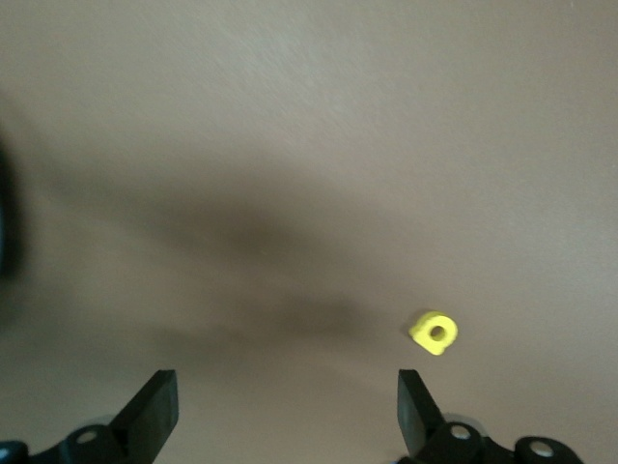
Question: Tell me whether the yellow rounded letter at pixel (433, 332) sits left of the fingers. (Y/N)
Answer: N.

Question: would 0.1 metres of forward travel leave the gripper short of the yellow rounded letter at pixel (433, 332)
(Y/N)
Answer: N.

